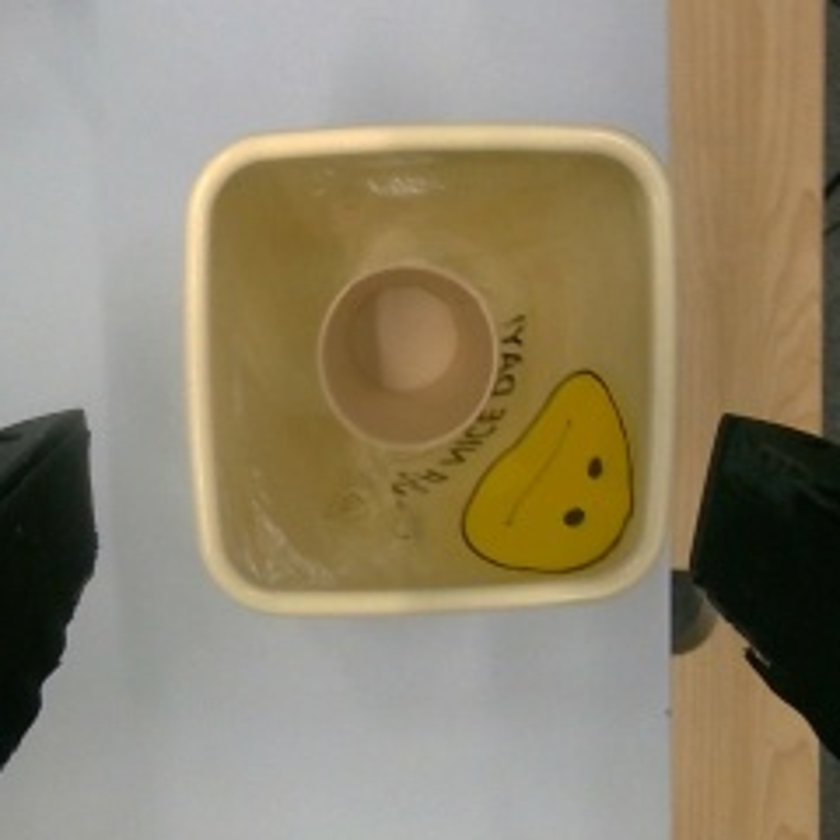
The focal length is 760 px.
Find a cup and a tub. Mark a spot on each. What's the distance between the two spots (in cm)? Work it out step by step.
Cup: at (407, 351), depth ~ 38.2 cm
Tub: at (243, 435), depth ~ 27.4 cm
Gap across the image ~ 8.2 cm
Depth gap = 38.2 - 27.4 = 10.8 cm
Total distance = sqrt(gap across the image**2 + depth gap**2) = sqrt(8.2**2 + 10.8**2) = 13.6 cm
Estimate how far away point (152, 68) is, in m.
0.378
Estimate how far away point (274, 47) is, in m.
0.380
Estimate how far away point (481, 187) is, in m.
0.280
